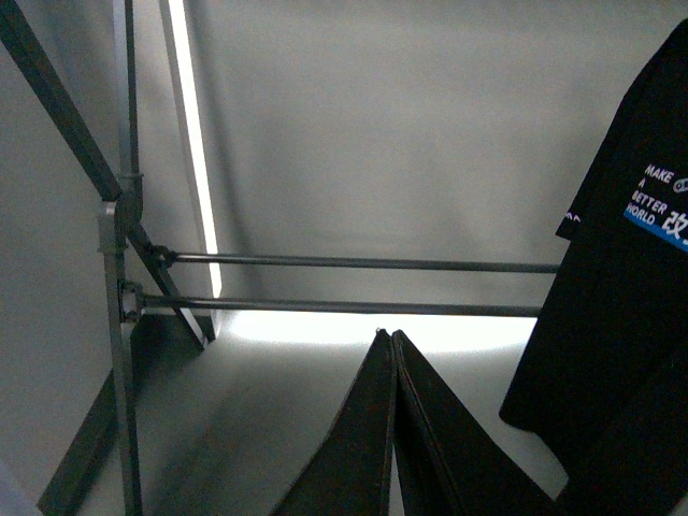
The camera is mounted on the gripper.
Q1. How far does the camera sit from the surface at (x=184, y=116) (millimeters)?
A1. approx. 1160 mm

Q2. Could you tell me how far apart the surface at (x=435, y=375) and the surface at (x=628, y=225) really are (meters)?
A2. approx. 0.732 m

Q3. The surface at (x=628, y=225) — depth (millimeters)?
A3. approx. 669 mm

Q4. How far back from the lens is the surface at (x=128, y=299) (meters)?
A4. approx. 0.917 m

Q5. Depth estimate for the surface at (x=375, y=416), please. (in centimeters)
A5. approx. 7.1 cm

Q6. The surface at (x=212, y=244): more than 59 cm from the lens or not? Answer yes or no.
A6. yes

